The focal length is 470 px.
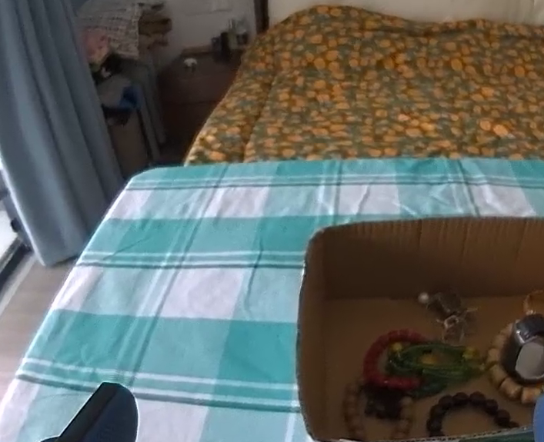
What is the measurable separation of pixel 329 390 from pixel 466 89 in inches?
62.92

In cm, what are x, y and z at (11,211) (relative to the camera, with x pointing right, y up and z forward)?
(-108.5, 5.4, 176.7)

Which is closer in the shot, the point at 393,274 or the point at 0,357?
the point at 393,274

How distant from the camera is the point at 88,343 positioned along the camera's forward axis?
17.61 inches

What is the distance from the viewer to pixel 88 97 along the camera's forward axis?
1.767 metres

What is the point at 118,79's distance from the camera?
6.775 feet

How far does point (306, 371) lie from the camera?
311 millimetres

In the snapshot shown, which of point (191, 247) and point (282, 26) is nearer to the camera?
point (191, 247)

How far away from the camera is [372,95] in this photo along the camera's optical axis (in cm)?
166.1

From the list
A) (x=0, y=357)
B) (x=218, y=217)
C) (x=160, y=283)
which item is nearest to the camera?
(x=160, y=283)

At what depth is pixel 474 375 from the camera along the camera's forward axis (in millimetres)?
359

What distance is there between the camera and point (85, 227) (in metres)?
1.825

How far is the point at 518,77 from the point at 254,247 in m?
1.708

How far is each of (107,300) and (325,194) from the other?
0.304 meters

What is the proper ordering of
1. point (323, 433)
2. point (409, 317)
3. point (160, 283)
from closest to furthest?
1. point (323, 433)
2. point (409, 317)
3. point (160, 283)

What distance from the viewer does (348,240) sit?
40.6 cm

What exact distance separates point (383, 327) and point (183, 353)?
18.7 centimetres

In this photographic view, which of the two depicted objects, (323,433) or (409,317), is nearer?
(323,433)

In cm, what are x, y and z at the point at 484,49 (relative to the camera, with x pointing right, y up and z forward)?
(89.7, 76.5, 182.6)

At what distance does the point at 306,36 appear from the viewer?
1932 mm

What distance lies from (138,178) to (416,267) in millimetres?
471

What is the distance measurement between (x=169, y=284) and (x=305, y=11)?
1809 millimetres

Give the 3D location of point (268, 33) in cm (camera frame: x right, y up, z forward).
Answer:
(-3.1, 86.0, 206.4)
